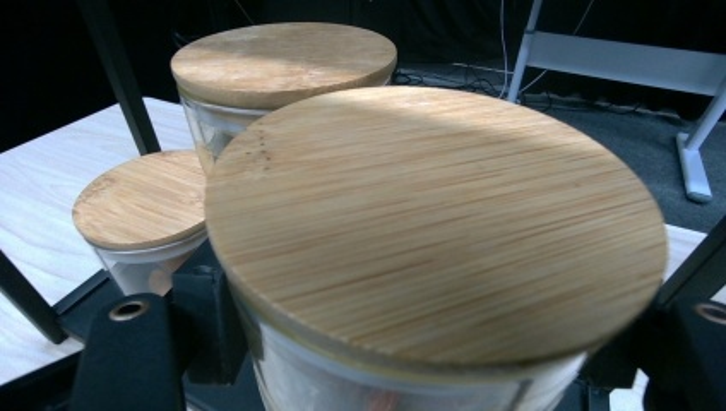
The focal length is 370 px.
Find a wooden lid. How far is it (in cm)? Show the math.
Pixel: (257, 67)
Opposite edges: (176, 76), (394, 54)
Span in the image = sqrt((394 - 176)^2 + (76 - 54)^2) = 219 px
Real span: about 5.9 cm
Distance from the camera = focal length * real span / span in the image = 370 * 5.9 / 219 = 10.0 cm
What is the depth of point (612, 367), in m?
0.078
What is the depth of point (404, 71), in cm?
216.5
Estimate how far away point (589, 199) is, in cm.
7.1
